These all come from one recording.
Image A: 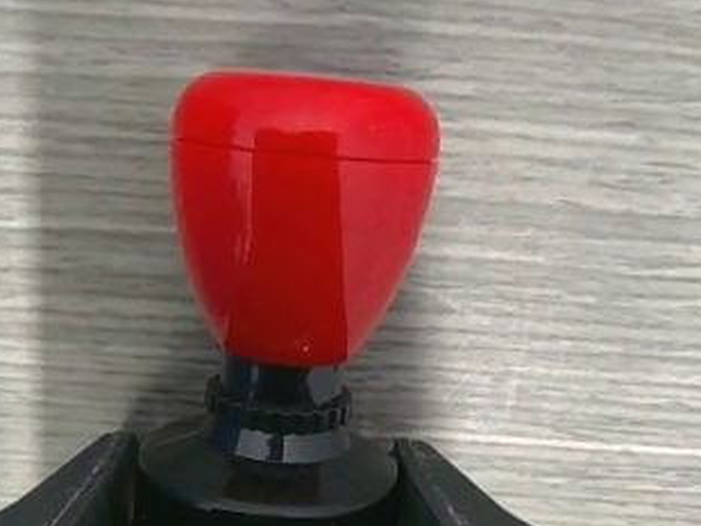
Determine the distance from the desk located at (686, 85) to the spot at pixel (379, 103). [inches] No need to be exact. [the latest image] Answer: 2 in.
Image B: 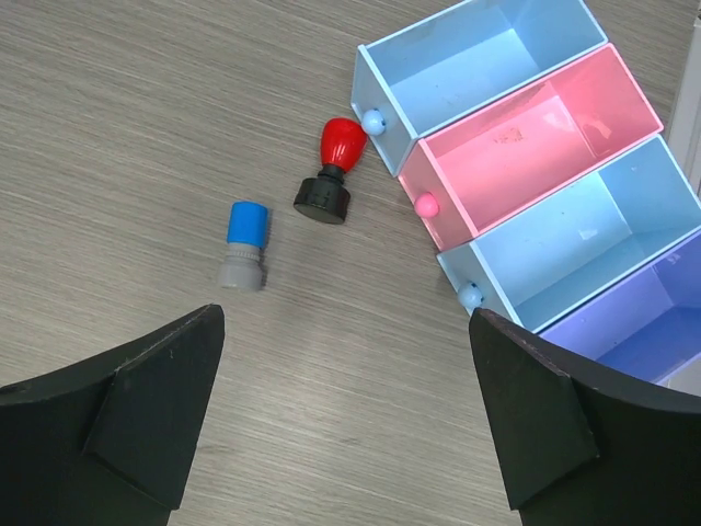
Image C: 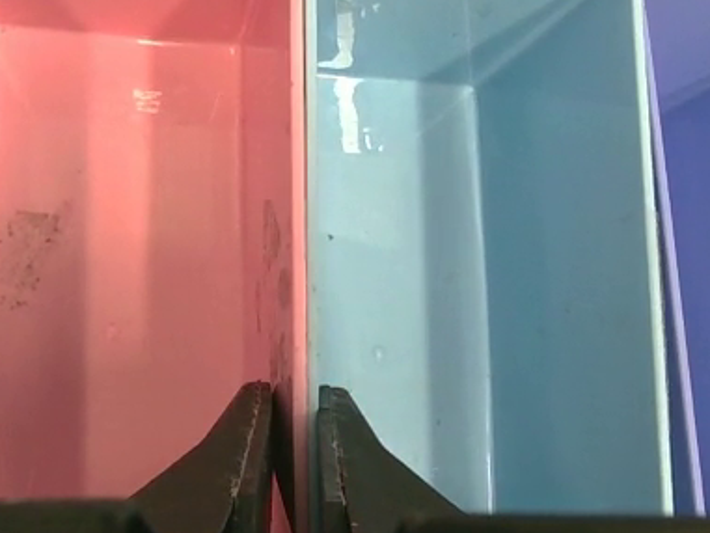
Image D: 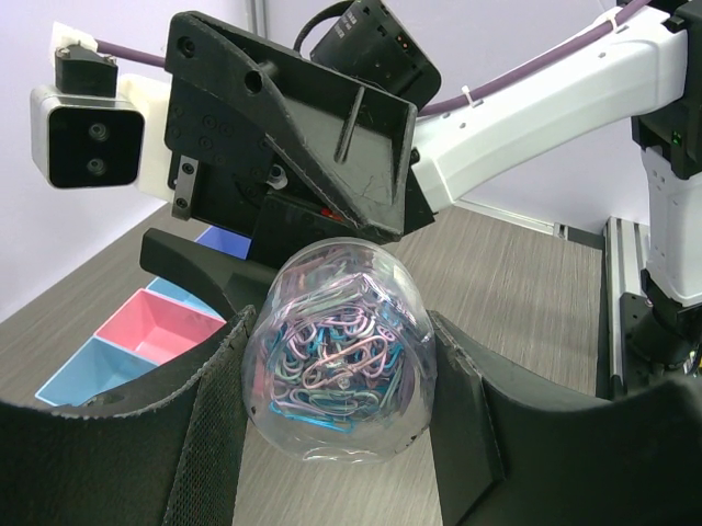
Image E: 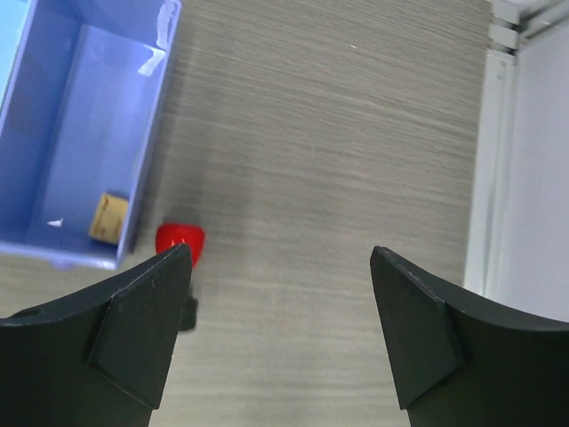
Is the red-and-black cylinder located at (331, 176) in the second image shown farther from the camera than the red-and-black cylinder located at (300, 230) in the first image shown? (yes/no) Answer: Yes.
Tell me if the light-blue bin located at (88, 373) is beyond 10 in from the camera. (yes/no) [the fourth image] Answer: Yes.
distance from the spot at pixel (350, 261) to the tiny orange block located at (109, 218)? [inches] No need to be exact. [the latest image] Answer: 8 in.
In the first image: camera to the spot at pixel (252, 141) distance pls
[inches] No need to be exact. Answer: 4 in.
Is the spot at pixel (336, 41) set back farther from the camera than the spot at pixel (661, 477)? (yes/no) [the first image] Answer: No.
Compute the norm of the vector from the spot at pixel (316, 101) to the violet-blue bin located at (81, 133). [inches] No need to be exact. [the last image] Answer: 8 in.
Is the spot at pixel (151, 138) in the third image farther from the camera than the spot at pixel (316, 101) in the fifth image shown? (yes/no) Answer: No.
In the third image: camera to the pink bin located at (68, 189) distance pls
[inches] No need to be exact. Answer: 7 in.
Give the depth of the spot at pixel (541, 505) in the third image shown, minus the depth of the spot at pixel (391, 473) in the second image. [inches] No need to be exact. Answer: -5 in.
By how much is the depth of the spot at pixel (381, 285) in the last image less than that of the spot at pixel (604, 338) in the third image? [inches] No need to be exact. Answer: 2 in.
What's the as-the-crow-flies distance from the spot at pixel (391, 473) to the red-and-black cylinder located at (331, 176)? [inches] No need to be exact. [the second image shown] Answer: 9 in.
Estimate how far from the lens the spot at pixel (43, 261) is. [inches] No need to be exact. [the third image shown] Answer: 7 in.
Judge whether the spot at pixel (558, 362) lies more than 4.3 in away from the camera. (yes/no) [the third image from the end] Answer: Yes.
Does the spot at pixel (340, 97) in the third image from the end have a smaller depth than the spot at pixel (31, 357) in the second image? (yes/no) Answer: Yes.
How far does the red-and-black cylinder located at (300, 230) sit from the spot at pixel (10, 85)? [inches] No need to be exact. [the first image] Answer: 2 in.
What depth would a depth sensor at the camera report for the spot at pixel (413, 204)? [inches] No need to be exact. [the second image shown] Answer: 13 in.
